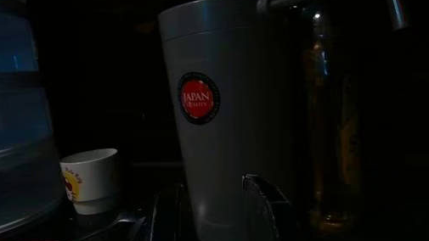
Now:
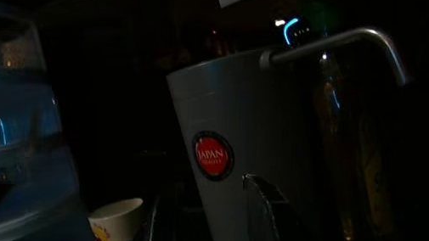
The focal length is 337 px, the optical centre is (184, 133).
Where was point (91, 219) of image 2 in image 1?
[62, 163]
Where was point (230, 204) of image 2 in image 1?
[210, 149]
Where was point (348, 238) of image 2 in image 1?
[318, 193]
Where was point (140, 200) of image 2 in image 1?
[115, 150]
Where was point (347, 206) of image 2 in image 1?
[321, 164]
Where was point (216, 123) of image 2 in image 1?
[205, 65]
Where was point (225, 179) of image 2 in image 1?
[208, 123]
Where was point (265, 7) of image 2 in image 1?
out of view
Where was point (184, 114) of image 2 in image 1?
[173, 55]
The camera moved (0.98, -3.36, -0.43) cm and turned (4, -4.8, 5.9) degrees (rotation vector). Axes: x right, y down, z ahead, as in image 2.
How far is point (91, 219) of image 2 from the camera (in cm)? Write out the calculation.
Match in image 1: (62, 163)
Lens distortion: small
Corrected for the turn = (62, 163) rotated by (-4, 4.8, -5.9) degrees = (97, 197)
Shift in y = 197 - 219 = -22 px
Pixels from centre = 197 - 133 = 64 px
Depth = (focal length * move down - pixels from centre * move ahead) / shift = (337 * (-3.36) - 64 * (-0.43)) / (-22) = (-1132.32 - (-27.52)) / (-22) = -1104.8 / (-22) = 50.2 cm
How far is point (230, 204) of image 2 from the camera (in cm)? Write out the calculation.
Match in image 1: (210, 149)
Lens distortion: small
Corrected for the turn = (210, 149) rotated by (-4, 4.8, -5.9) degrees = (242, 169)
Shift in y = 169 - 204 = -35 px
Pixels from centre = 169 - 133 = 36 px
Depth = (focal length * move down - pixels from centre * move ahead) / shift = (337 * (-3.36) - 36 * (-0.43)) / (-35) = (-1132.32 - (-15.48)) / (-35) = -1116.84 / (-35) = 31.9 cm
